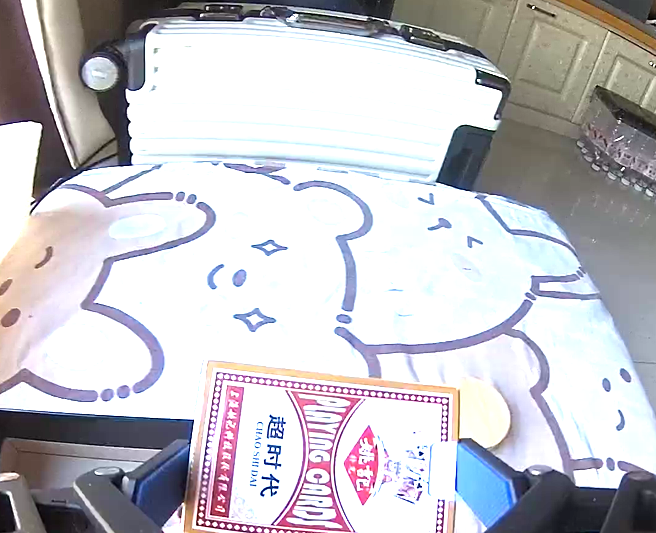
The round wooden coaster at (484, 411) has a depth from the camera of thirty-five centimetres.
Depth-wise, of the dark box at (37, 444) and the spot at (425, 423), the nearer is the spot at (425, 423).
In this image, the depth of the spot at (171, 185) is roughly fifty-two centimetres.
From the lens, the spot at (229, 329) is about thirty-nine centimetres away.
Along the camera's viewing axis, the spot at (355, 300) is forty-three centimetres out.
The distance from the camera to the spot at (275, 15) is fifty-two centimetres.
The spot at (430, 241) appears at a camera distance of fifty-two centimetres.
